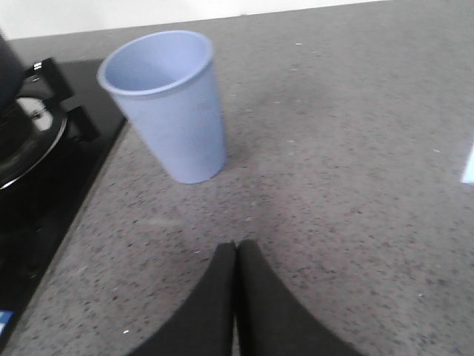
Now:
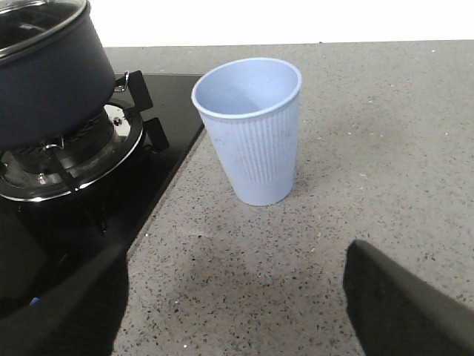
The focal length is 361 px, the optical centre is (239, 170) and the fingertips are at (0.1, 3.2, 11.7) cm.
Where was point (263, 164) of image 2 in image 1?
[188, 140]
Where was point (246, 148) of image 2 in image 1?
[166, 124]
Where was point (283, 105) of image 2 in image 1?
[195, 76]
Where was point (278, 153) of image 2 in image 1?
[202, 126]
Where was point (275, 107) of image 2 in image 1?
[186, 79]
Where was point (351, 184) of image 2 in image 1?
[281, 151]
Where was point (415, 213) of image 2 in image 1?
[341, 172]
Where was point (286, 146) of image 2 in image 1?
[209, 119]
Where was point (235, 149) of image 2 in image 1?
[155, 127]
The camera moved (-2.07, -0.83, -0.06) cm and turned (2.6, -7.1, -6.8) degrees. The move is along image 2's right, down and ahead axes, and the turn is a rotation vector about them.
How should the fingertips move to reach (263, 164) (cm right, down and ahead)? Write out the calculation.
Match in image 1: (188, 140)
Lens distortion: small
Without the rotation = (188, 140) rotated by (-2.6, 7.1, 6.8) degrees = (236, 154)
Parallax in x = 236 - 263 = -27 px
Pixels from centre = 236 - 239 = -3 px
Depth = (focal length · move right - pixels from centre · move ahead) / parallax = (361 · (-2.07) - (-3) · (-0.06)) / (-27) = (-747.27 - 0.18) / (-27) = -747.45 / (-27) = 27.7 cm
Right of the camera = (x - centre x) · depth / focal length = (263 - 239) · 27.7 / 361 = 1.8 cm
Down from the camera = (y - centre y) · depth / focal length = (164 - 170) · 27.7 / 361 = -0.5 cm
From the fingertips = (right, down, depth) - fingertips = (1.8, -0.5, 27.7) - (0.1, 3.2, 11.7) = (1.7, -3.7, 16.0) cm
Between the fingers? no
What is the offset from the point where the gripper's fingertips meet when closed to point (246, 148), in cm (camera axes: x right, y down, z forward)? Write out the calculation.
Match in image 1: (166, 124)
Lens distortion: small
Without the rotation = (166, 124) rotated by (-2.6, 7.1, 6.8) degrees = (217, 136)
Parallax in x = 217 - 246 = -29 px
Pixels from centre = 217 - 239 = -22 px
Depth = (focal length · move right - pixels from centre · move ahead) / parallax = (361 · (-2.07) - (-22) · (-0.06)) / (-29) = (-747.27 - 1.32) / (-29) = -748.59 / (-29) = 25.8 cm
Right of the camera = (x - centre x) · depth / focal length = (246 - 239) · 25.8 / 361 = 0.5 cm
Down from the camera = (y - centre y) · depth / focal length = (148 - 170) · 25.8 / 361 = -1.6 cm
From the fingertips = (right, down, depth) - fingertips = (0.5, -1.6, 25.8) - (0.1, 3.2, 11.7) = (0.4, -4.8, 14.1) cm
Between the fingers? no
